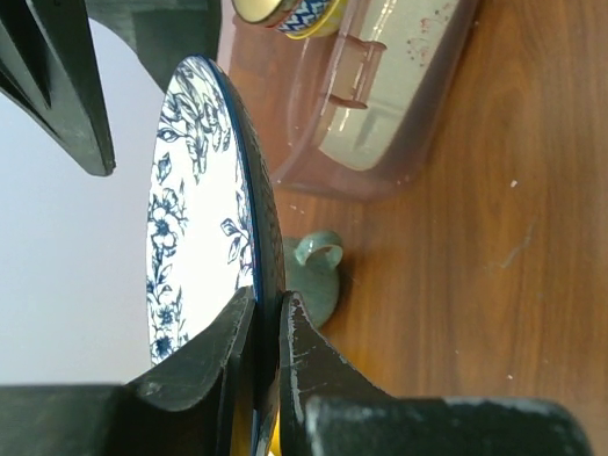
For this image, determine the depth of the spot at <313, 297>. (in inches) 18 in
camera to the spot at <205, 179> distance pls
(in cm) 24 cm
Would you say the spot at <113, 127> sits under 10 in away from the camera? nope
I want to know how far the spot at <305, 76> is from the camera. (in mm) 616 mm
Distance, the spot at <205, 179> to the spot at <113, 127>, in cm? 56 cm
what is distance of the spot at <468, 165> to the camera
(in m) 0.40 m
